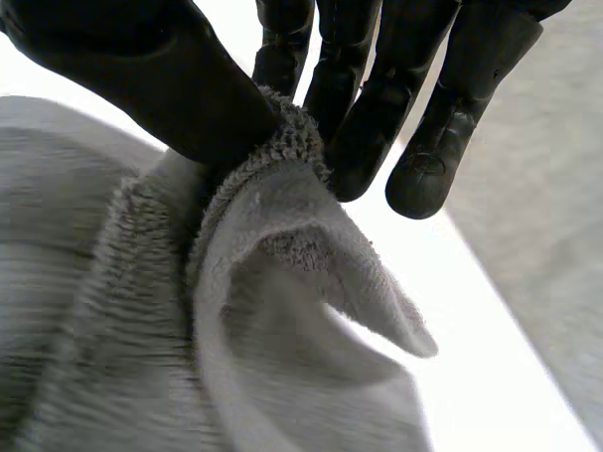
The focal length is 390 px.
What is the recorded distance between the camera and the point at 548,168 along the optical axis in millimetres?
590

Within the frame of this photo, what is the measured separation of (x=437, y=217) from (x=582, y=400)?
0.31m

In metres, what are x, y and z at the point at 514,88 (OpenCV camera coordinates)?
(0.345, -0.223, 0.635)

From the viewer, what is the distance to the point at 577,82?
0.58 meters

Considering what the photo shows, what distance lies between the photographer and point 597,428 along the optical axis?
20.54 inches

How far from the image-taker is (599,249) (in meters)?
0.54

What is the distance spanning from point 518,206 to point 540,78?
20.1 cm

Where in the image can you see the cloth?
(128,343)

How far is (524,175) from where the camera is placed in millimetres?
612

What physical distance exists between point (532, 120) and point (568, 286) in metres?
0.26

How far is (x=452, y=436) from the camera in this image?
366mm

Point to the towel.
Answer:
(275, 149)

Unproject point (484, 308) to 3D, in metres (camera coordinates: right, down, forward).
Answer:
(0.253, 0.114, 0.547)

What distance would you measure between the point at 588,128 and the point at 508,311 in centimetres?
28.7

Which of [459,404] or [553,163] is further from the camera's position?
[553,163]

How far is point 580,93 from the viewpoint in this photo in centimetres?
57.1

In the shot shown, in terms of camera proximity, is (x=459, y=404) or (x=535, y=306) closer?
(x=459, y=404)

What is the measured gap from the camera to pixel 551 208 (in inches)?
22.95
